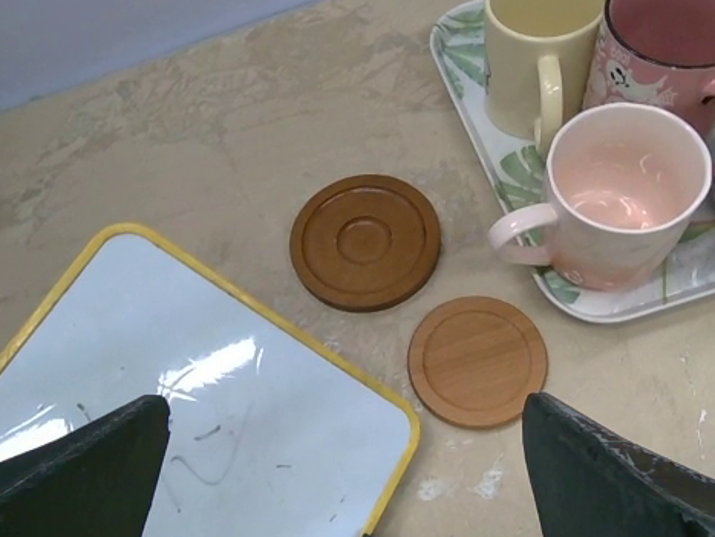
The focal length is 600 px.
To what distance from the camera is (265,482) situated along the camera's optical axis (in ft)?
1.025

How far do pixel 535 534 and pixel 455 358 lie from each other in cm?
11.6

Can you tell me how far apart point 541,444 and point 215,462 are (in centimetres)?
22.0

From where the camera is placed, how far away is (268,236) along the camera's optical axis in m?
0.460

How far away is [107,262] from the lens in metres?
0.306

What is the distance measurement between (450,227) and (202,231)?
192 mm

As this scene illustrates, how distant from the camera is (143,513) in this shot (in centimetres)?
12.9

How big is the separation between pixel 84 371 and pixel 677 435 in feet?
1.103

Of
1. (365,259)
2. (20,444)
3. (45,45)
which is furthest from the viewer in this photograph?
(45,45)

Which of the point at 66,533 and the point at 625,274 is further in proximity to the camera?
the point at 625,274

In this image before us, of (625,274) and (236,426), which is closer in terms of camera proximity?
(236,426)

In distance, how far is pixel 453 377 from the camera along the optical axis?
0.381m

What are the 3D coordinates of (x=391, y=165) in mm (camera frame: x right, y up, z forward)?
(27, 79, 472)

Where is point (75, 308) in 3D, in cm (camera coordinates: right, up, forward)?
(-13.9, -2.0, 29.6)

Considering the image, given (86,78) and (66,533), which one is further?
(86,78)

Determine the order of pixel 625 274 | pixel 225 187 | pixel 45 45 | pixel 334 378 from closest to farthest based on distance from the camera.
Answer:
pixel 334 378, pixel 625 274, pixel 225 187, pixel 45 45

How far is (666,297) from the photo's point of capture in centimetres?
38.6

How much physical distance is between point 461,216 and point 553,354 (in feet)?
0.401

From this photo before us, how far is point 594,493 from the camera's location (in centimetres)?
9.6

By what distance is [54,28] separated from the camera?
54.8 centimetres

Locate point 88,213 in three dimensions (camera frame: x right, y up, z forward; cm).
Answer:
(-22.1, 4.5, 49.8)

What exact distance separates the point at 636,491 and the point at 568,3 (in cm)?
41.1

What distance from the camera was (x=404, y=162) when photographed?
0.472 meters
